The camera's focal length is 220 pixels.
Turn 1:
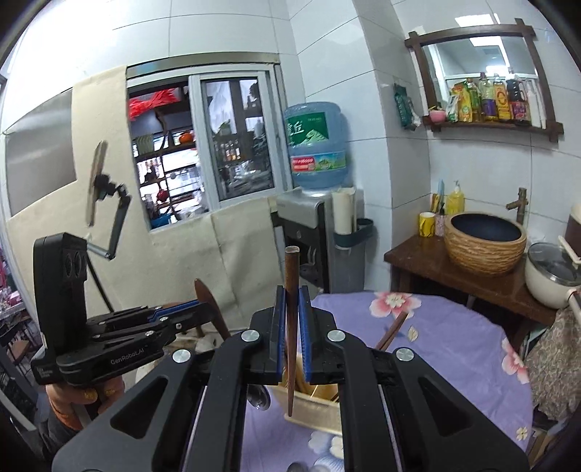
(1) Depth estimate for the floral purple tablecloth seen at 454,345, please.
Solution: The floral purple tablecloth seen at 454,345 sits about 377 mm away.
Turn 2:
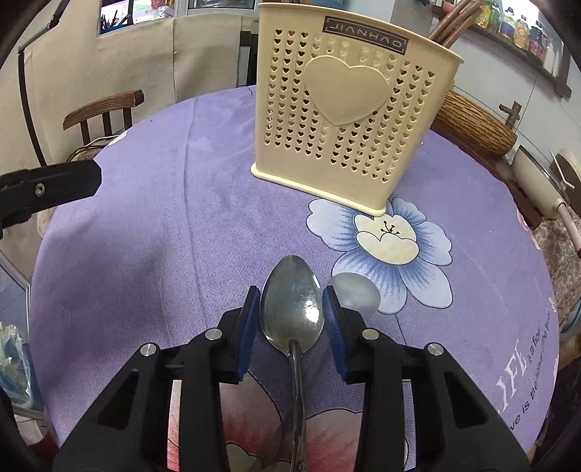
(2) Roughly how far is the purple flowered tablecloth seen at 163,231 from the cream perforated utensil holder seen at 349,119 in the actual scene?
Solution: Around 158 mm, point to point.
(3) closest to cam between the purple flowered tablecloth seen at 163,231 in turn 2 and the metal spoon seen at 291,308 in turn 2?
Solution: The metal spoon sits closer.
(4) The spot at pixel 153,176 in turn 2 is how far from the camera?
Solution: Approximately 187 mm.
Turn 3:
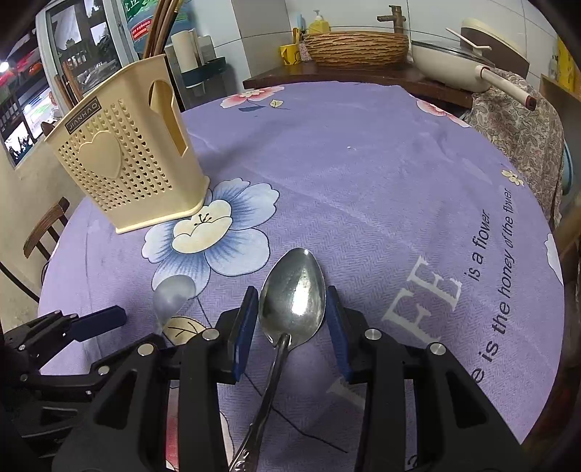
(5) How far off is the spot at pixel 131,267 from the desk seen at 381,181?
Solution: The distance is about 251 mm.
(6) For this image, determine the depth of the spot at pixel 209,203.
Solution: The camera is 214 mm from the spot at pixel 209,203.
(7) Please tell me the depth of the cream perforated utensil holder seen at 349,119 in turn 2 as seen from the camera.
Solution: 138 mm from the camera.
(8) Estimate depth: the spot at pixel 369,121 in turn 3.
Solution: The depth is 266 mm.
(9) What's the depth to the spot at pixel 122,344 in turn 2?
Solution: About 92 mm.
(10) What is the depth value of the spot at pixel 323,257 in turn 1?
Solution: Around 956 mm.
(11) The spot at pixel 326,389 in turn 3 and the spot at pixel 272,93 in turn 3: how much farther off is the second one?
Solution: It's 346 mm deeper.
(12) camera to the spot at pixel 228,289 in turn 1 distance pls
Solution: The depth is 1120 mm.
